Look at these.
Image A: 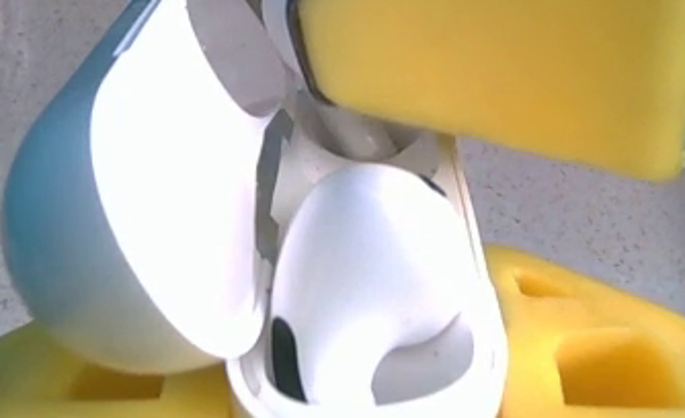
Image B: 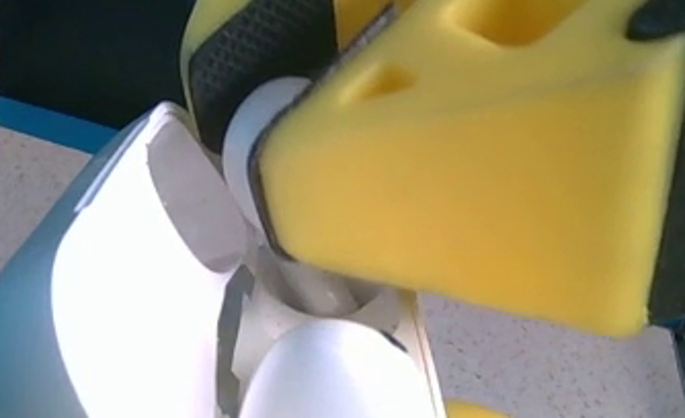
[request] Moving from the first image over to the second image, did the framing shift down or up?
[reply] up
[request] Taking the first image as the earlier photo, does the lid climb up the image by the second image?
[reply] no
